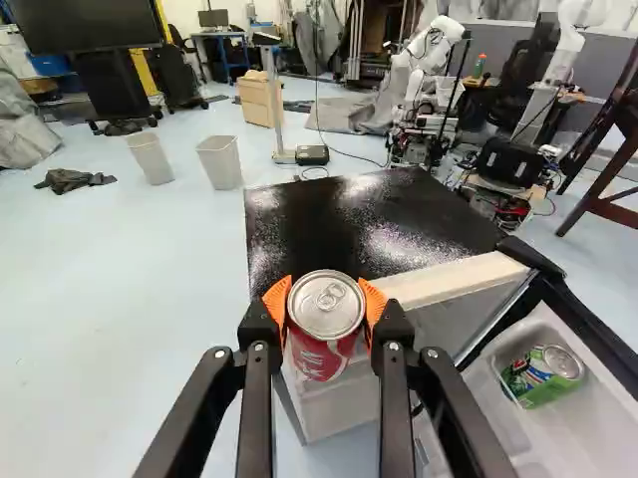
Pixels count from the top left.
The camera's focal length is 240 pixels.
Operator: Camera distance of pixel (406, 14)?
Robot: 12.3 feet
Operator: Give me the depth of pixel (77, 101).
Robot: 12.5 feet
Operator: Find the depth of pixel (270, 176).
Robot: 7.7 feet
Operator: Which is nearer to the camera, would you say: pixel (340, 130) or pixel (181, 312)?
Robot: pixel (181, 312)
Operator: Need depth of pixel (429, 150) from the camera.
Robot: 7.4 feet
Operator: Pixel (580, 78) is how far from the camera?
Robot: 7.4 feet
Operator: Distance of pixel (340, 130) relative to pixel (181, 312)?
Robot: 9.6 feet
